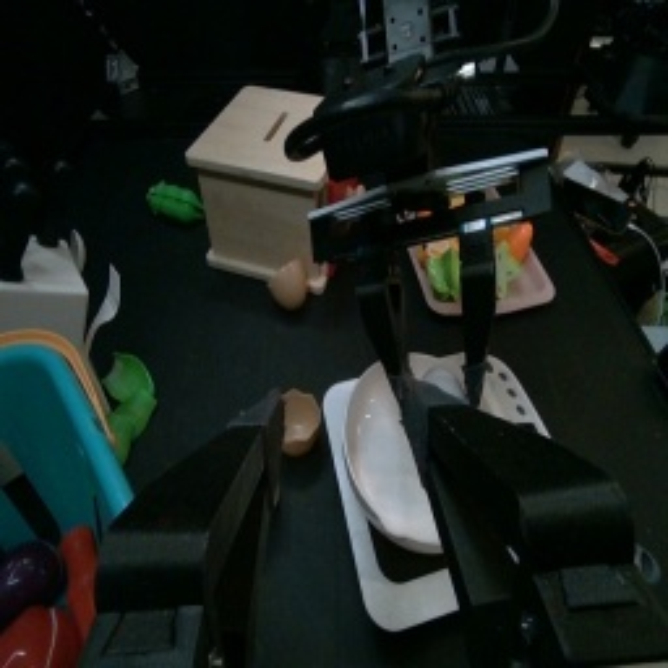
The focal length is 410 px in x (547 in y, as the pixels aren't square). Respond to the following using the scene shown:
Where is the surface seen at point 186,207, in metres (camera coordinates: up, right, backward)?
(0.134, -0.205, -0.563)

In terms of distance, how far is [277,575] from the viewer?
30.5 cm

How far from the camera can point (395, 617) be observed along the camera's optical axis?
272mm

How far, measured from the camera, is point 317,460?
0.356 meters

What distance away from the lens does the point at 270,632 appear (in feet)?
0.931

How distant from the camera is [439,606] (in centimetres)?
27.7

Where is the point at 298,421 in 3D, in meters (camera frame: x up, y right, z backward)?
(-0.055, -0.032, -0.357)

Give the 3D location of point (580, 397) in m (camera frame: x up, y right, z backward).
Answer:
(-0.046, 0.245, -0.406)

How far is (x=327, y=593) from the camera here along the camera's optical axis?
298 millimetres

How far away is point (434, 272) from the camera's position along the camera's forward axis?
0.481 metres

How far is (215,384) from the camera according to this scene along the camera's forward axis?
41.7cm

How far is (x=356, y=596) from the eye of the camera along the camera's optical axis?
29.7cm
